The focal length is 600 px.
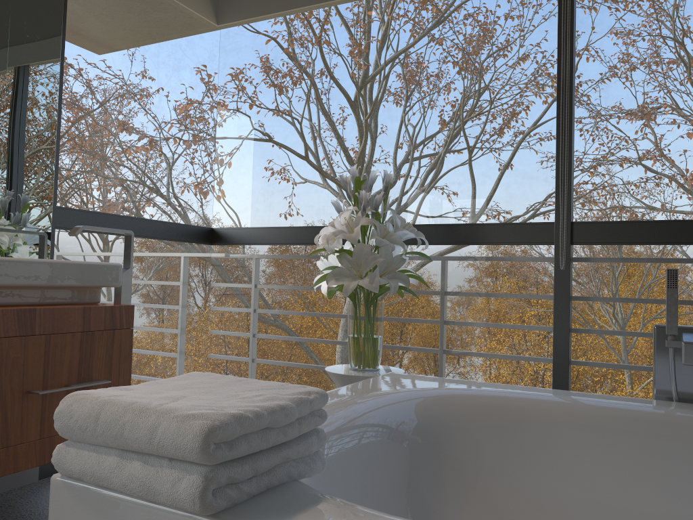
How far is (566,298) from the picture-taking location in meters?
2.38

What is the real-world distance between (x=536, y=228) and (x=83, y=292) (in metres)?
1.75

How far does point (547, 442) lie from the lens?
5.40 ft

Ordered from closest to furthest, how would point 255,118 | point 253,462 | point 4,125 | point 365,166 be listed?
1. point 253,462
2. point 4,125
3. point 255,118
4. point 365,166

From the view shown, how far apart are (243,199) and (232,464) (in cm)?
516

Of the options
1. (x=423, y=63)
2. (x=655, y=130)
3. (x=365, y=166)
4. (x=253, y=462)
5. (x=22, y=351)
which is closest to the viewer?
(x=253, y=462)

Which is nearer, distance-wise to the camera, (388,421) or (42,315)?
(388,421)

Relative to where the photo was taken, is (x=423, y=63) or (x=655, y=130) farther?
(x=423, y=63)

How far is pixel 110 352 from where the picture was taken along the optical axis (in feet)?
6.74

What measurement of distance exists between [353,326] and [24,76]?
156cm

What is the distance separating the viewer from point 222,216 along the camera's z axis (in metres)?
5.94

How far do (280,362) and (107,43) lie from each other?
16.0 feet

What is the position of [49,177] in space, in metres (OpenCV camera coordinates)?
(-1.17, -0.30, 2.36)

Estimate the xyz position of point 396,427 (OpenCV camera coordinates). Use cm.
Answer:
(13, 46, 160)

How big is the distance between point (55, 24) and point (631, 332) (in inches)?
186

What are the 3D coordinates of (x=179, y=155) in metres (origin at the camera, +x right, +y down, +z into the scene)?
(-4.16, -2.46, 14.95)

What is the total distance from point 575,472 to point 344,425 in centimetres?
65

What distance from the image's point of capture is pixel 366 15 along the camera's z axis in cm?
1478

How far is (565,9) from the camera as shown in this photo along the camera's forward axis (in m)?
2.44

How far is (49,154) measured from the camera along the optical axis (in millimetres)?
2362

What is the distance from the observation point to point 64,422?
0.90 metres

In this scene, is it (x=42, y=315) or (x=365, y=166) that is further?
(x=365, y=166)

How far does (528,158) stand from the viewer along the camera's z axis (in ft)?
14.4
